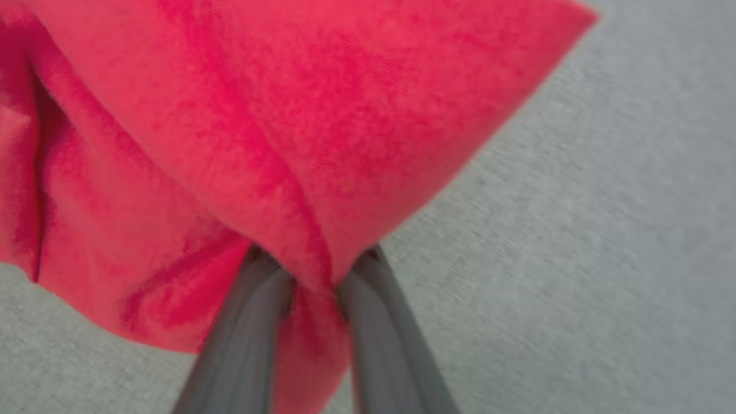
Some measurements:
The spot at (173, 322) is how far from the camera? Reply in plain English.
The spot at (173, 322) appears at a camera distance of 0.119 m.
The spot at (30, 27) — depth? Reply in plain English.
The spot at (30, 27) has a depth from the camera of 0.099 m.
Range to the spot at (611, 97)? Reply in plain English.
The estimated depth of the spot at (611, 97) from the camera is 0.191 m.
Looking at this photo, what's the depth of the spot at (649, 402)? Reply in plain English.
From where the picture was taken, the spot at (649, 402) is about 0.185 m away.
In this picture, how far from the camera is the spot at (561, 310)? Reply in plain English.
The camera is separated from the spot at (561, 310) by 0.177 m.
